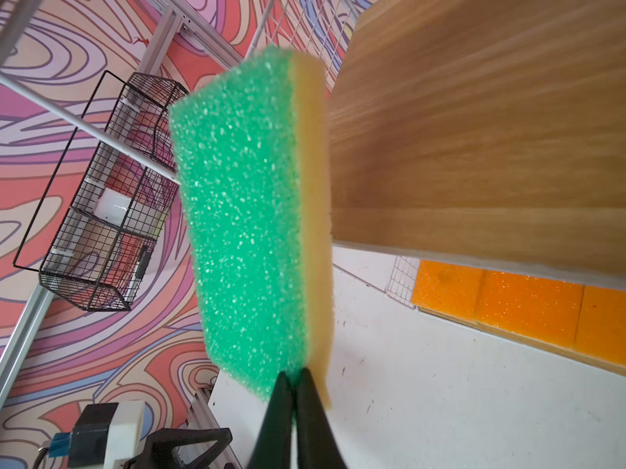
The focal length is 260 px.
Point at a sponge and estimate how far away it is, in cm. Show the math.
Position in the image: (246, 127)
Edge pixels: (245, 61), (259, 396)
Span in the image = √((259 - 245)² + (396 - 61)²) = 335 px
True span ≈ 11.0 cm
Distance = focal length · true span / span in the image = 260 · 11.0 / 335 = 8.5 cm
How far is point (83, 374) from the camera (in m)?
0.53
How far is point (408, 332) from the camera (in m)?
0.34
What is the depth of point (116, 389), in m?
0.57
